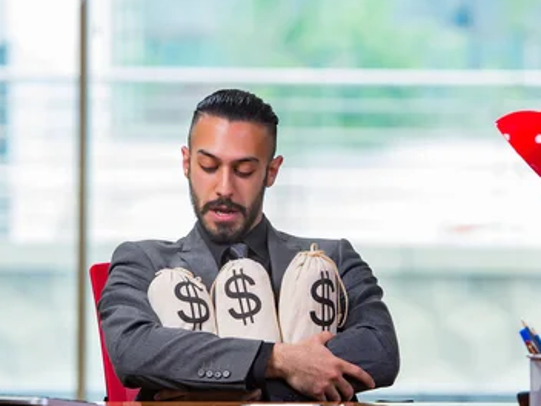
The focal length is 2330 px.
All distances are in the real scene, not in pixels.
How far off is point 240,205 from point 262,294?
263 millimetres

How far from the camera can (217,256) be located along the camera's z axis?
502 cm

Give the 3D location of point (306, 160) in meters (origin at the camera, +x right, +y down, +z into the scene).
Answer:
(0.13, -0.15, 8.09)

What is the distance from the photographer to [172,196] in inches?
318

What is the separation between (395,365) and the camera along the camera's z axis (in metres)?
4.87

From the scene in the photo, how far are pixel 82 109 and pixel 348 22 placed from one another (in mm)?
973

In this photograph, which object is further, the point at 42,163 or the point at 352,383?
the point at 42,163

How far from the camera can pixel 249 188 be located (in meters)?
5.04

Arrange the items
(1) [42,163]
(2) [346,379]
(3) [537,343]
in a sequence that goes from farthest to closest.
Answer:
(1) [42,163], (2) [346,379], (3) [537,343]

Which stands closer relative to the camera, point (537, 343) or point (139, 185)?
point (537, 343)

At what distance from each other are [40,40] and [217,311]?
3353 millimetres

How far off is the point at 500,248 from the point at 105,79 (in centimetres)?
150

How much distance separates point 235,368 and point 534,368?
0.98 metres

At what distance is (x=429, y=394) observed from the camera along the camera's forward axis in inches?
321

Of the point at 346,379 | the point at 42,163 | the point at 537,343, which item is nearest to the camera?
the point at 537,343

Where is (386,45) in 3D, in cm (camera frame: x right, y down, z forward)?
(40, -55, 813)

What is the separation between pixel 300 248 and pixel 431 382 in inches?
125

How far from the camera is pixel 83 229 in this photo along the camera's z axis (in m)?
8.03

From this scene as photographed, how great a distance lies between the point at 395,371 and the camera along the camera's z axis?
4864 millimetres

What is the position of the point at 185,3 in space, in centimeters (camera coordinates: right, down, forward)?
(-30, -69, 811)

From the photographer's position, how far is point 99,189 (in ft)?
26.4

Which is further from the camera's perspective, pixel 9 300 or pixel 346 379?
pixel 9 300

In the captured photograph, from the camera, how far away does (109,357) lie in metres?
4.82
